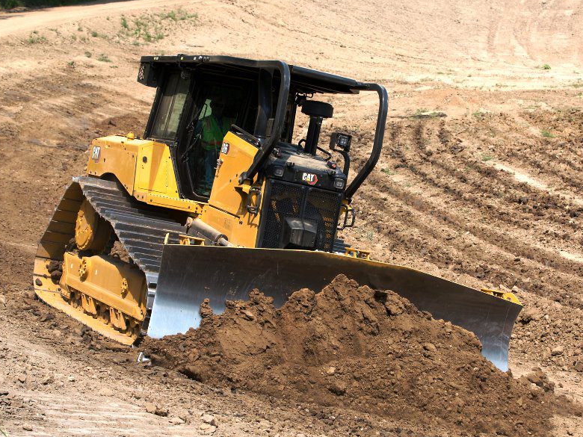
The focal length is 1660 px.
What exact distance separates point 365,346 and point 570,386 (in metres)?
4.40

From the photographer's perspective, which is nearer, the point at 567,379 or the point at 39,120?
the point at 567,379

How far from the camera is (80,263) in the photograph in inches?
739

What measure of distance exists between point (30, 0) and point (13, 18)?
753 cm

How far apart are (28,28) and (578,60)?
21.6 metres

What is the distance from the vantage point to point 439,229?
2837 cm

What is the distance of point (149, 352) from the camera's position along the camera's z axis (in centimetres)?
1430

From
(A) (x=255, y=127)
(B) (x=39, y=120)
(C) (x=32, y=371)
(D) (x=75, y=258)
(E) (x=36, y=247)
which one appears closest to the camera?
(C) (x=32, y=371)

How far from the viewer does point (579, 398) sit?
16427 mm

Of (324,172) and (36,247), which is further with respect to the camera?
(36,247)

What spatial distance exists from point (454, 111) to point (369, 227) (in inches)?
402

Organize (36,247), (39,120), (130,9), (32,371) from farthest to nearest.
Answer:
(130,9) > (39,120) > (36,247) > (32,371)

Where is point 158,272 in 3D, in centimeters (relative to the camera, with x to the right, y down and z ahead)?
(-114, 46, 1433)

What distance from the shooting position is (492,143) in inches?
1350

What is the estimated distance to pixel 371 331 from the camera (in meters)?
14.1

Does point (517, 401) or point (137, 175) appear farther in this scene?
point (137, 175)

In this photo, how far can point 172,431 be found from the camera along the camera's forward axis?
35.6 ft

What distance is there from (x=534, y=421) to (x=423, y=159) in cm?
2052

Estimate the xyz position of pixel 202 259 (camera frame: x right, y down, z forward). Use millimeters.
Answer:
(-756, 348, 14070)

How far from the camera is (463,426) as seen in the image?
43.3ft

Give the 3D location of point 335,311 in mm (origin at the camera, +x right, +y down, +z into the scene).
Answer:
(378, 788, 14149)

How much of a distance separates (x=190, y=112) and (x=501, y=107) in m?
22.0

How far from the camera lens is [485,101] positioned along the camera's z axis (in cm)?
3956
